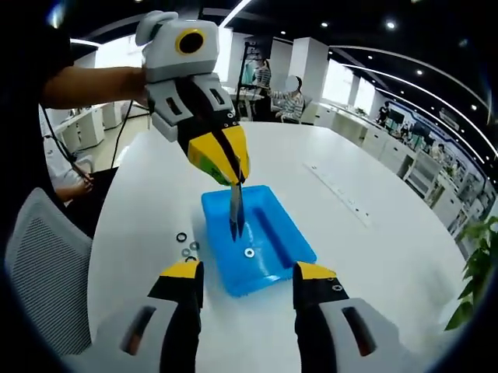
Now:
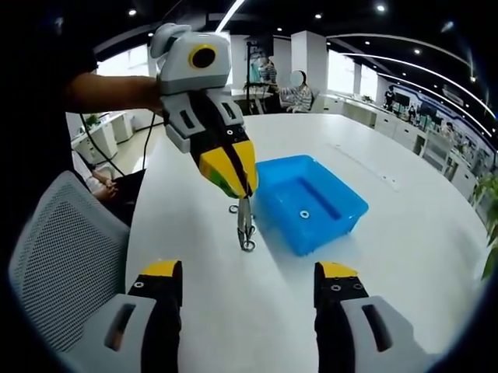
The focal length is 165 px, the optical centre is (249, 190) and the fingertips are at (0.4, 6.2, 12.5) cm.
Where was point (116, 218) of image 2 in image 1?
[80, 231]
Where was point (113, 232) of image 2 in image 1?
[76, 248]
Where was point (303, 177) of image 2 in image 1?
[259, 208]
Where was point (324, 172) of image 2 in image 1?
[280, 210]
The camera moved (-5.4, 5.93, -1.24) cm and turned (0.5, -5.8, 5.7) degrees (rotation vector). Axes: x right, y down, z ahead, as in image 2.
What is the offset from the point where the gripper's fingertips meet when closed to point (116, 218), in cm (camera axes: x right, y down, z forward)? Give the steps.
Match in image 1: (80, 231)
Lens distortion: too large to triangulate
Estimated depth ≈ 21.2 cm
Right of the camera ≈ -23.0 cm
Down from the camera ≈ 4.9 cm
Offset = (right, down, depth) - fingertips = (-23.0, 4.9, 21.2) - (0.4, 6.2, 12.5) = (-23.4, -1.3, 8.7) cm
Between the fingers? no
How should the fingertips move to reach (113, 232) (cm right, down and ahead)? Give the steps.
Match in image 1: (76, 248)
Lens distortion: too large to triangulate
Estimated depth ≈ 19.4 cm
Right of the camera ≈ -22.3 cm
Down from the camera ≈ 6.9 cm
Offset = (right, down, depth) - fingertips = (-22.3, 6.9, 19.4) - (0.4, 6.2, 12.5) = (-22.7, 0.7, 6.9) cm
Between the fingers? no
